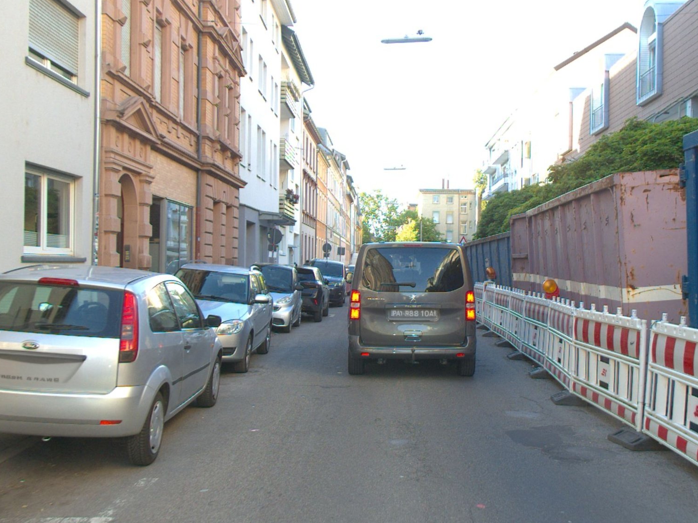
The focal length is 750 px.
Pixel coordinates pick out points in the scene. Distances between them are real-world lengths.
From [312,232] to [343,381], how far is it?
46252 mm

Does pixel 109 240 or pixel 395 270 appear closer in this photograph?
pixel 395 270

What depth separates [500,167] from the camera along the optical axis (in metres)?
73.4

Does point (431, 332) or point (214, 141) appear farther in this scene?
point (214, 141)

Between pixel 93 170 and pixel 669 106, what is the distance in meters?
22.1

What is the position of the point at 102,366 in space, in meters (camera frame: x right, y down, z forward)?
(-1.79, 0.73, 5.49)

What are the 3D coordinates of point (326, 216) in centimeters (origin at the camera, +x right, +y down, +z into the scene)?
(-209, -395, 6839)

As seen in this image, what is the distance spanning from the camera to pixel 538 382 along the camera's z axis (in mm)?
10502

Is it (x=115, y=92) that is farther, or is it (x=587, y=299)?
(x=115, y=92)

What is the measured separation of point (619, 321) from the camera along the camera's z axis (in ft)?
24.5

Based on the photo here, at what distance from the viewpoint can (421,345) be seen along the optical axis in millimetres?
10047

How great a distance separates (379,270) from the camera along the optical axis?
10239 millimetres

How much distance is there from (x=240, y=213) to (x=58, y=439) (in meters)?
21.3

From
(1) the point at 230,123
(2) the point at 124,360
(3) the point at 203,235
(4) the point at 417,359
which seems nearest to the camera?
(2) the point at 124,360

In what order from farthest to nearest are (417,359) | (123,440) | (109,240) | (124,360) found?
(109,240) > (417,359) > (123,440) > (124,360)

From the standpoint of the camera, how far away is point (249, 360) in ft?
37.1

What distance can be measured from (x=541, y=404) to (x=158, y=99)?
520 inches

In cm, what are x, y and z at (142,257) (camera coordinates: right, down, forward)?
(-453, -10, 1654)

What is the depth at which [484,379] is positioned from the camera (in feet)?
34.8

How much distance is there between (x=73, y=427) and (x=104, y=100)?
403 inches

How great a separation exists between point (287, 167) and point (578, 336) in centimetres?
3305

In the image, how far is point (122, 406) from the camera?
5.51m

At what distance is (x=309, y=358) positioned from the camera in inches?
514
